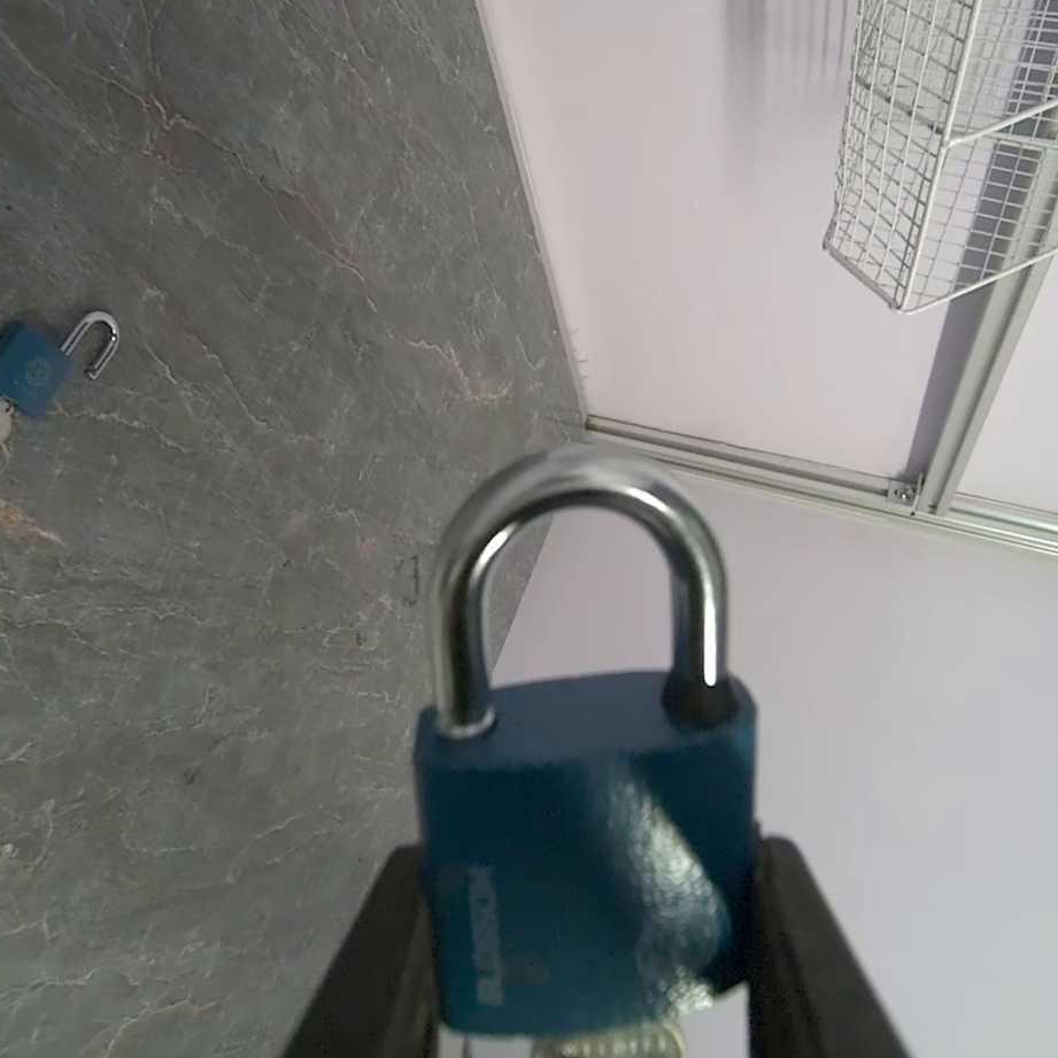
For the padlock at [579, 780], the width is 36 millimeters.
The photo places the padlock at [579, 780] at a depth of 79 millimeters.
